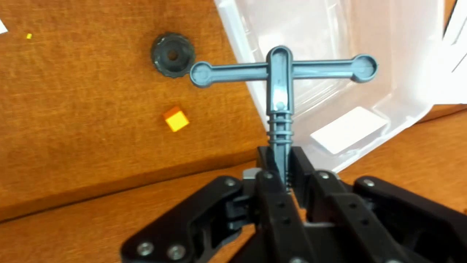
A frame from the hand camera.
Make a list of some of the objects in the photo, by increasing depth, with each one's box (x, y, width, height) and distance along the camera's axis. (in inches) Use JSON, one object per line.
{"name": "black plastic knob", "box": [151, 33, 45, 45], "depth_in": 14.3}
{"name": "small yellow orange cube", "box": [163, 107, 26, 25], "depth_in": 15.6}
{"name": "clear plastic container", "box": [215, 0, 229, 172], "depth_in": 16.5}
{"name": "white paper", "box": [310, 107, 77, 47], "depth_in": 18.7}

